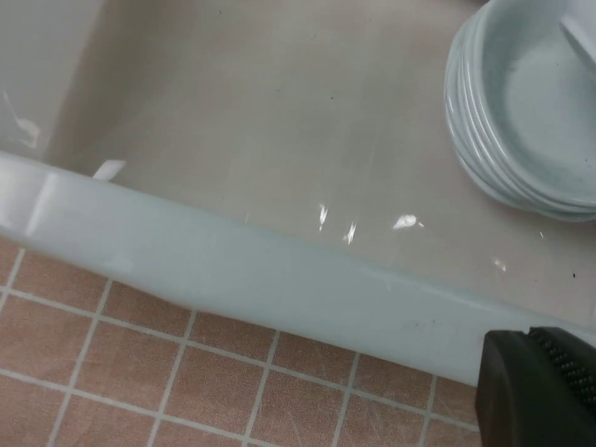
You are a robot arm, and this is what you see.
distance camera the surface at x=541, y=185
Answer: Approx. 28.3 cm.
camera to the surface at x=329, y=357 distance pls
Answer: Approx. 32.8 cm.
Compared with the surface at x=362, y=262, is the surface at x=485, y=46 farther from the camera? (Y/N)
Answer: Y.
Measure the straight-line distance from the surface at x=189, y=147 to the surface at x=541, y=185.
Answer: Approx. 19.5 cm.
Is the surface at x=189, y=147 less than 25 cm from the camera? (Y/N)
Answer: N.
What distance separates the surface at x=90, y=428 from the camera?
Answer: Approx. 30.6 cm.
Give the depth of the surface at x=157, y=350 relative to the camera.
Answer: Approx. 31.6 cm.
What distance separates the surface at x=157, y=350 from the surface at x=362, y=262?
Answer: Approx. 17.7 cm.
